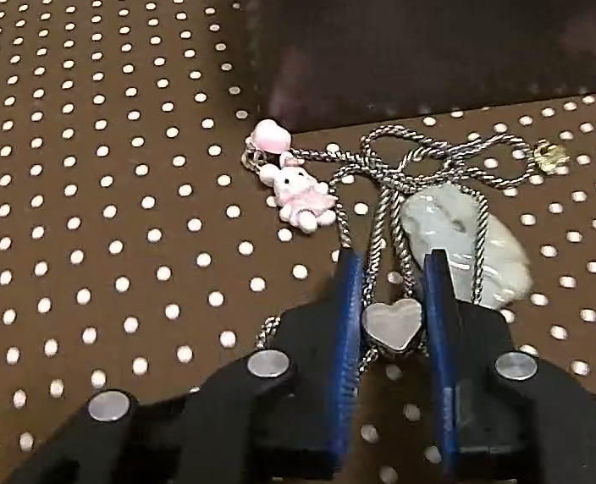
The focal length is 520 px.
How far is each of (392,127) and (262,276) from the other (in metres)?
0.07

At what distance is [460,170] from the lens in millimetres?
160

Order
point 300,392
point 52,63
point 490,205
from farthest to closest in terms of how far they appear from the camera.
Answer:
point 52,63, point 490,205, point 300,392

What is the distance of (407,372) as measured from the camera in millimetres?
128

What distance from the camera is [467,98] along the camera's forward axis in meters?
0.17

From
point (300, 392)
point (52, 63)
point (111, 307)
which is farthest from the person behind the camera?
point (52, 63)

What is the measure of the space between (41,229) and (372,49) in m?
0.11

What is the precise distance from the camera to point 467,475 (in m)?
0.07

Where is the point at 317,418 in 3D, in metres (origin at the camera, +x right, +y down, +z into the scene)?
(0.002, 0.027, 0.077)

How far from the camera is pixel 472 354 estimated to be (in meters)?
0.08

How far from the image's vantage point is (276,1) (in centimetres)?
12.1

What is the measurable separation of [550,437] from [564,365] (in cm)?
7.4

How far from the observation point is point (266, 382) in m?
0.08

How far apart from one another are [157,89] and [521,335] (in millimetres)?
141

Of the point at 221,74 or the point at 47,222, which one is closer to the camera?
the point at 47,222

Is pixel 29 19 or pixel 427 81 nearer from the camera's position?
pixel 427 81

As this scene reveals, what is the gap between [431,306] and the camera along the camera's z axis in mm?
100

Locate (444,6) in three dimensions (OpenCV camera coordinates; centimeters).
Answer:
(4.0, -6.5, 13.0)

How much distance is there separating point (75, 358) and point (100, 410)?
0.06m

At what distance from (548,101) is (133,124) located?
0.15 meters

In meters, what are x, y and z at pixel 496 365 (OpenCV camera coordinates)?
(0.031, 0.021, 0.079)

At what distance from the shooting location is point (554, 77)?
16.7 cm
